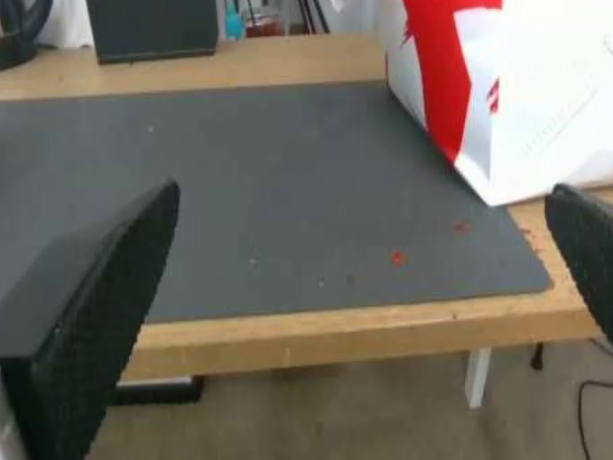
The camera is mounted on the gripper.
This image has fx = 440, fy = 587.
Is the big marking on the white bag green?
Red
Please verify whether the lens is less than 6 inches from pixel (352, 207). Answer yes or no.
No.
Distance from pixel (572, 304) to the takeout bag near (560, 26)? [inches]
6.6 inches.
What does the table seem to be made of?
It seems to be made of light-coloured wood.
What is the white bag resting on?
It is resting on a table partly covered by a dark grey mat.
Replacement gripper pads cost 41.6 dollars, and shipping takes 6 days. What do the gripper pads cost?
41.6 dollars
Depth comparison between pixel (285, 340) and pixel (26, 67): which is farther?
Pixel (26, 67).
